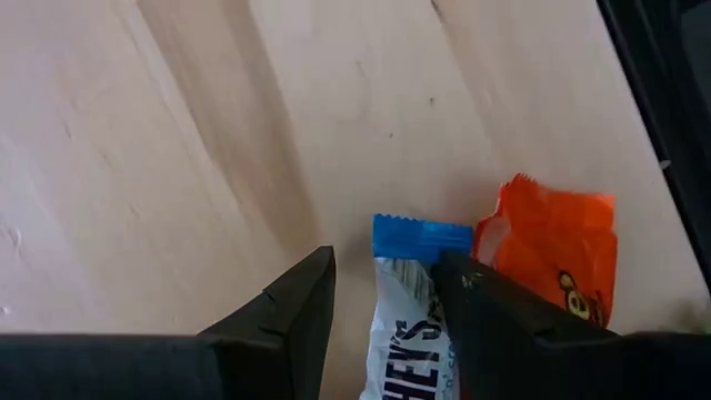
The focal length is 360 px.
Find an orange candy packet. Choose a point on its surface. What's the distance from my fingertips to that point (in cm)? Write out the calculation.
Where the fingertips would meet: at (391, 265), depth ≈ 11.0 cm
Orange candy packet: at (547, 239), depth ≈ 10.3 cm
Ahead = object depth - fingertip depth = 10.3 - 11.0 = -0.7 cm
Right of the fingertips ≈ 4.4 cm
Down from the fingertips ≈ -0.9 cm
Distance = √(ahead² + right² + down²) = √((-0.7)² + 4.4² + (-0.9)²) = 4.5 cm
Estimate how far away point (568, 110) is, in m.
0.120
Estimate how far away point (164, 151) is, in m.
0.109
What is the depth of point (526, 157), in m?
0.119
